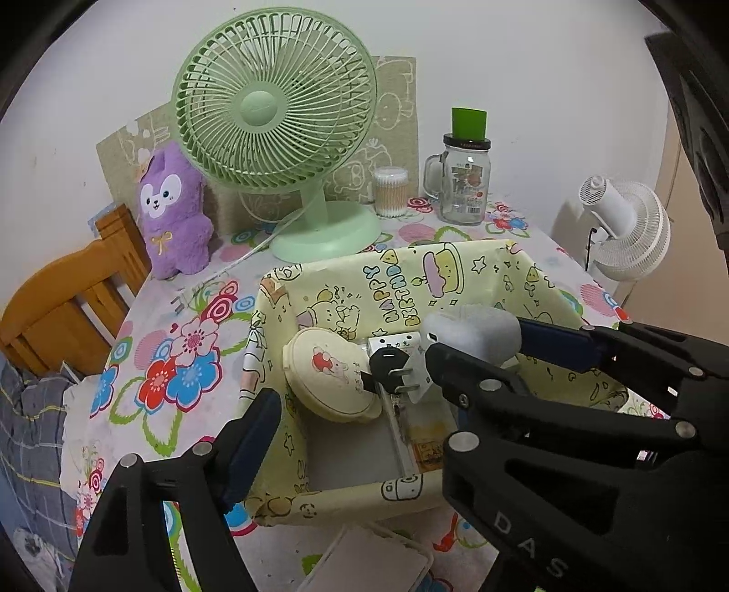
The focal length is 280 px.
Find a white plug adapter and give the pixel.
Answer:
(421,373)

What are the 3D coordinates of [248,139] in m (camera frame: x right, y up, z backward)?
(-0.112, 0.169, -0.208)

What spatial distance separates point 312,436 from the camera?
0.191 m

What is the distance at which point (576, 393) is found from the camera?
134 millimetres

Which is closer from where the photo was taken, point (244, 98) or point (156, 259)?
point (244, 98)

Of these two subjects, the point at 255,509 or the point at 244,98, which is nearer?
the point at 255,509

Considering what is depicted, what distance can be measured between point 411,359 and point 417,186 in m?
0.424

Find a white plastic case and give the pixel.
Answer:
[374, 560]

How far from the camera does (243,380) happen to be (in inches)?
4.90

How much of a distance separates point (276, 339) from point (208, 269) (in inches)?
11.84

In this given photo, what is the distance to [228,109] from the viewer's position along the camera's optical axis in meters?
0.180

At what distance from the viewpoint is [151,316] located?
1.052ft

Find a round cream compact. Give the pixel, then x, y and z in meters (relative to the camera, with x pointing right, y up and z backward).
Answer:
[331, 378], at (-0.024, -0.041, -0.184)

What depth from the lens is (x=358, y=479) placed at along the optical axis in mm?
169

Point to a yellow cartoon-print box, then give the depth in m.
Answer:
(460,269), 0.205 m

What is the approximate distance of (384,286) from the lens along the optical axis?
0.204m

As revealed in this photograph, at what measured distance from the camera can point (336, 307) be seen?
0.210 meters

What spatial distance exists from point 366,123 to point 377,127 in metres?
0.223

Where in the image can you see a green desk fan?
(278, 119)

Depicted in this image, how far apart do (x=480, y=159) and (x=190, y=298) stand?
461 millimetres

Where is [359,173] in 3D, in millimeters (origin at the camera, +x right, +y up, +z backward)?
(-14, 263, -461)

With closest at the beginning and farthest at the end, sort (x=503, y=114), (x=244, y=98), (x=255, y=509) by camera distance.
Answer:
(x=255, y=509) → (x=244, y=98) → (x=503, y=114)
